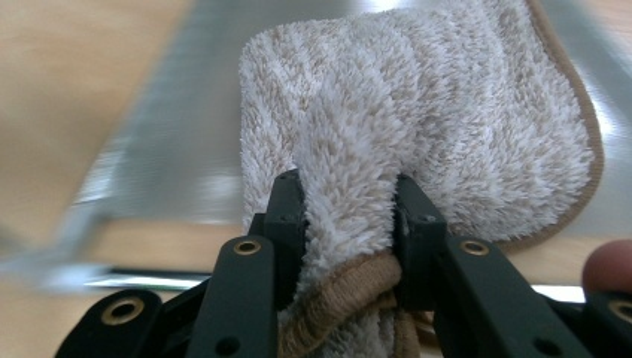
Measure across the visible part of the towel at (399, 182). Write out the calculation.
Real size: about 13.8 cm
Endpoints: (245, 206), (602, 151)
Size in the image = sqrt((602 - 245)^2 + (206 - 151)^2) = 361 px
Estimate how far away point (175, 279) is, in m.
0.121
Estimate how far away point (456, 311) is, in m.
0.063
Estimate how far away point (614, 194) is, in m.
0.131
